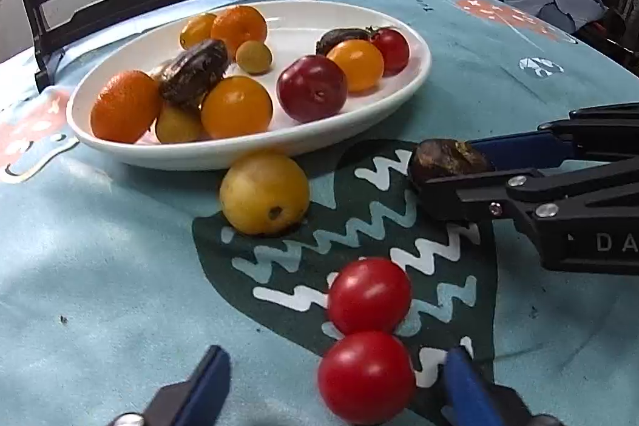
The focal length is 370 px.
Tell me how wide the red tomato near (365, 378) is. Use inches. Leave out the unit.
1.1
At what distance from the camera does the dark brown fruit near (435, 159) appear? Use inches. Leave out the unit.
6.2
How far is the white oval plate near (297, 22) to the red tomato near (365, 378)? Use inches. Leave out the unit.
12.8
